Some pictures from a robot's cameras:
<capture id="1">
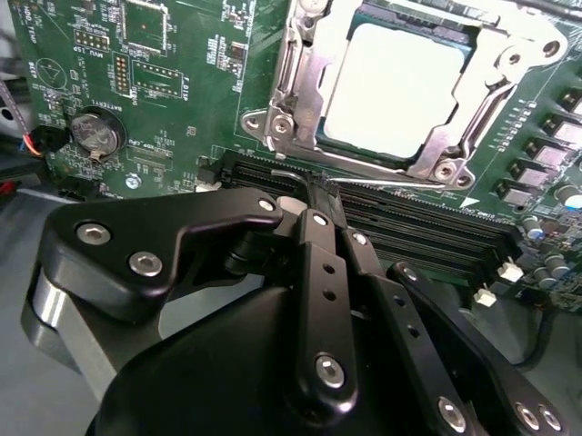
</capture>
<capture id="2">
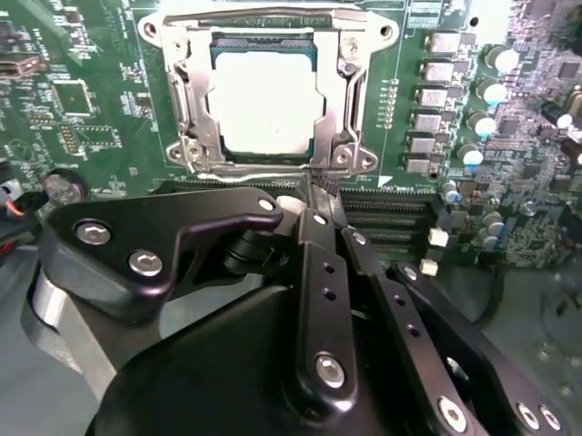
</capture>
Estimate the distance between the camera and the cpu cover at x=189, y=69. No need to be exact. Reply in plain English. Estimated at 147 mm.
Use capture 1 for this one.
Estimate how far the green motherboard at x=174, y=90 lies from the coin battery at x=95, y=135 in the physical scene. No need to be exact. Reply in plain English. Approximately 42 mm.
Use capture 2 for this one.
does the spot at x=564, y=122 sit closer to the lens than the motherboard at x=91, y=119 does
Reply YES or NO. YES.
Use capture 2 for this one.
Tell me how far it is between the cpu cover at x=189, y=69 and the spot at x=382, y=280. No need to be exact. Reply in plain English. 112 mm or so.
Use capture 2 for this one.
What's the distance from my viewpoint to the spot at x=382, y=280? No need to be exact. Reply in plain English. I'd estimate 104 mm.
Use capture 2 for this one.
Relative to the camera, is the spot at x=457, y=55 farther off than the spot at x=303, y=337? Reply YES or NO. YES.
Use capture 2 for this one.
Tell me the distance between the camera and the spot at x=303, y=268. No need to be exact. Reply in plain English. The spot at x=303, y=268 sits about 91 mm away.
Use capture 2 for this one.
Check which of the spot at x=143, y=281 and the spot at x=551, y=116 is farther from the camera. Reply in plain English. It's the spot at x=551, y=116.
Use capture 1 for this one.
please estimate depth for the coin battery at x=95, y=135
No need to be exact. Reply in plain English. Maybe 156 mm.
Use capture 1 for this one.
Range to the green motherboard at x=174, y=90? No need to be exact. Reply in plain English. 145 mm from the camera.
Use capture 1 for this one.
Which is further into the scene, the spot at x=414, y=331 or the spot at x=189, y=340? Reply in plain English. The spot at x=414, y=331.
